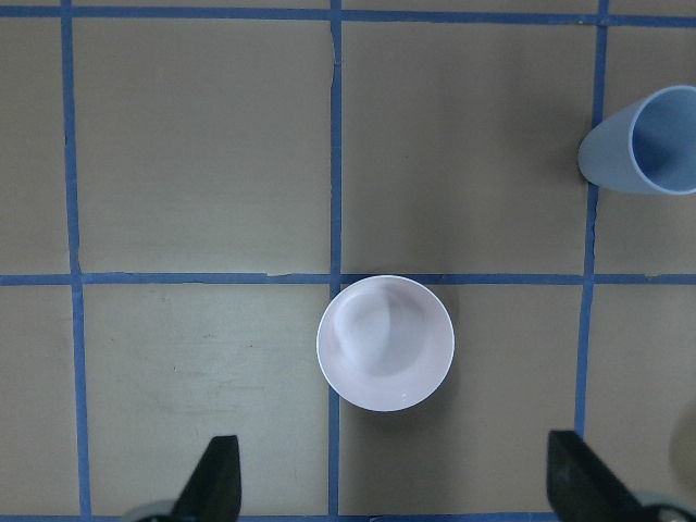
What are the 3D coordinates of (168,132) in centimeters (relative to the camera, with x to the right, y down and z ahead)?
(-16.5, -11.8, 45.6)

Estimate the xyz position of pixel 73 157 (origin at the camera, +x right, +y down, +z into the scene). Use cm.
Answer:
(-25.1, -9.6, 45.6)

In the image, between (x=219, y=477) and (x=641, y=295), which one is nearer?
(x=219, y=477)

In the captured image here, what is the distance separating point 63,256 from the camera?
18.26 inches

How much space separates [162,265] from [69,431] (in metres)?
0.18

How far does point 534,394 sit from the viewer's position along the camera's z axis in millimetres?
488

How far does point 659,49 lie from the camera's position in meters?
0.46

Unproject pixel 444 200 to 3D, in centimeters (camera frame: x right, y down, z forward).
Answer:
(8.7, -5.8, 46.9)

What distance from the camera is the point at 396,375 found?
473mm

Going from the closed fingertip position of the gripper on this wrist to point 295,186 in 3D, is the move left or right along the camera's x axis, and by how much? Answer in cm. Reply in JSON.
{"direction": "left", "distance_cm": 6.4}

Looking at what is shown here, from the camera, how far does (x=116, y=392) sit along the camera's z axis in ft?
1.56

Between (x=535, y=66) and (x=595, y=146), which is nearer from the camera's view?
(x=595, y=146)

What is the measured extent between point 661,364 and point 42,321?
1.938 ft

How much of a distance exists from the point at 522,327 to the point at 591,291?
7.3 centimetres

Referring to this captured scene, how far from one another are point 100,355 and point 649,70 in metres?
0.57

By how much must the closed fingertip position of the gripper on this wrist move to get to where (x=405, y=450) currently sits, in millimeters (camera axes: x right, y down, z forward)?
(40, 125, 329)

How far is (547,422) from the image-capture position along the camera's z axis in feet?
1.61

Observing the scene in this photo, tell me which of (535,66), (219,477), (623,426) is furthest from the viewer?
(623,426)

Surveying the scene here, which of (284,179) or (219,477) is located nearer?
(219,477)

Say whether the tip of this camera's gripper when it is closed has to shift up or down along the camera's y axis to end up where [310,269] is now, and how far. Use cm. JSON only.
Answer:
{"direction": "up", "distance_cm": 5.2}

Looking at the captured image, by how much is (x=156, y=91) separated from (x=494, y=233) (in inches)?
13.17

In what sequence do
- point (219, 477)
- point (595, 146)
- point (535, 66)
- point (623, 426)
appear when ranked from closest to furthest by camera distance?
point (219, 477) < point (595, 146) < point (535, 66) < point (623, 426)

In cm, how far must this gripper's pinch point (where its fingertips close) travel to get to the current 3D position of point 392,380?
31.5

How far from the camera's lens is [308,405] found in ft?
1.58

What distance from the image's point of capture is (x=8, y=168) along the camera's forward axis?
455 mm

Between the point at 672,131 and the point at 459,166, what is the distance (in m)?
0.17

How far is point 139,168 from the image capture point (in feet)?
1.50
